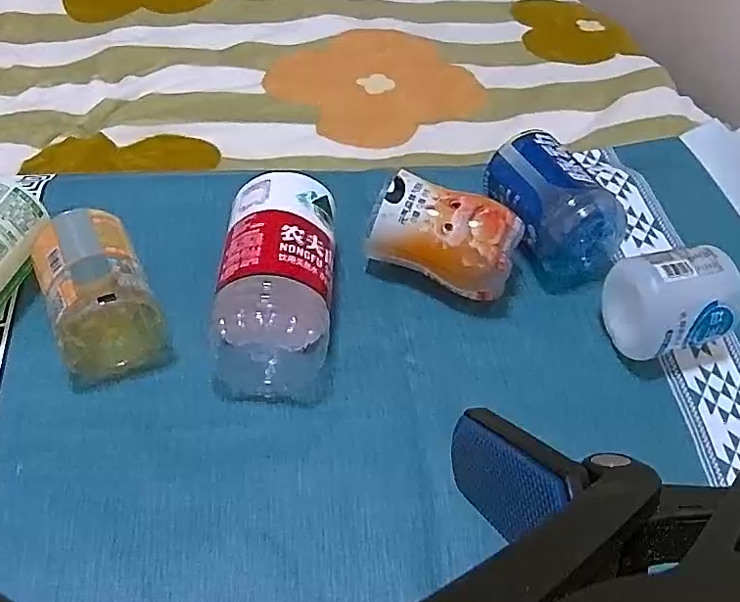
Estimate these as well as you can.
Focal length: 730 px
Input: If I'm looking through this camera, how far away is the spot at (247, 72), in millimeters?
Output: 933 mm
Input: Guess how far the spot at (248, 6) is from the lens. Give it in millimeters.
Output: 1038 mm
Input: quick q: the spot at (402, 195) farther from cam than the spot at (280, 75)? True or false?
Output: false
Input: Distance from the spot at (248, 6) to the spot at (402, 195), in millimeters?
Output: 757 mm
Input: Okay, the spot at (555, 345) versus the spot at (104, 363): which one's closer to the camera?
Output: the spot at (104, 363)
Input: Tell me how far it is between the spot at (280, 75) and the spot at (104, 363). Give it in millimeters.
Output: 660 mm
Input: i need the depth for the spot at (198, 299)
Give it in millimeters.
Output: 422 mm
